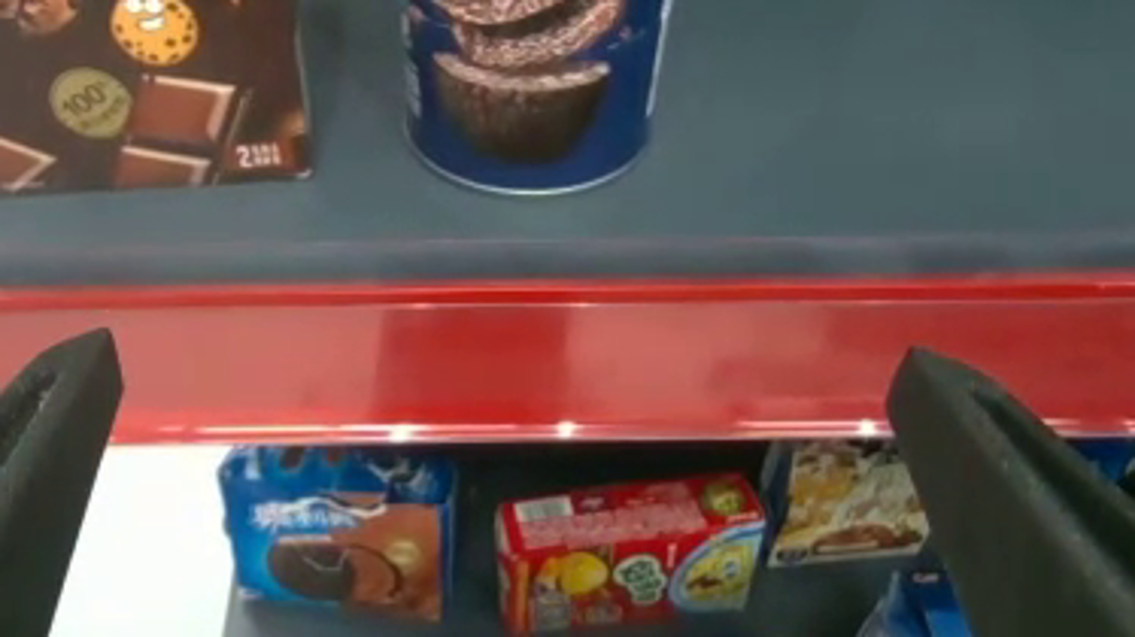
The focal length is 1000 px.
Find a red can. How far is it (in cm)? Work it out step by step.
Position in the image: (629, 553)
Endpoints: (501, 568), (760, 539)
Span in the image = √((760 - 501)² + (568 - 539)²) = 261 px
Physical span ≈ 14.0 cm
Distance = focal length × physical span / span in the image = 1000 × 14.0 / 261 = 53.6 cm
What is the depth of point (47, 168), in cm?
24.6
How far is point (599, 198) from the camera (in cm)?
24.4
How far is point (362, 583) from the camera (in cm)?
57.2
